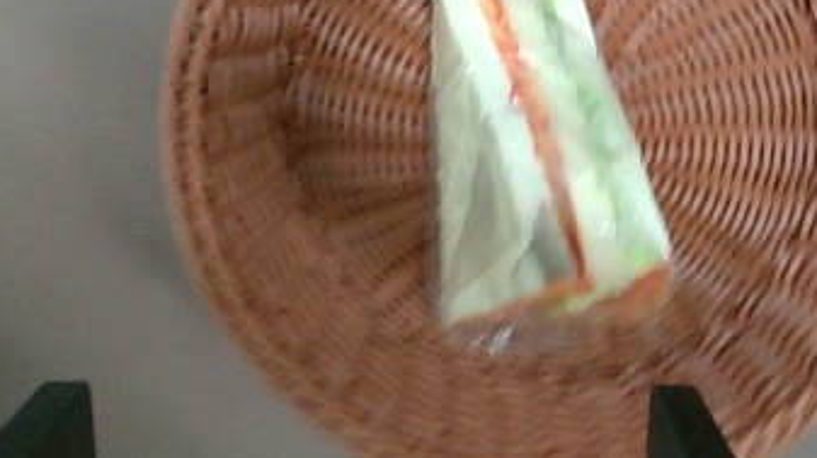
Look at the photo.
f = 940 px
Which half of the photo should I crop off to remove the sandwich, right or left?
Answer:
Right
Which edge of the image, left or right, is the sandwich closer to than the gripper is?
Answer:
Right
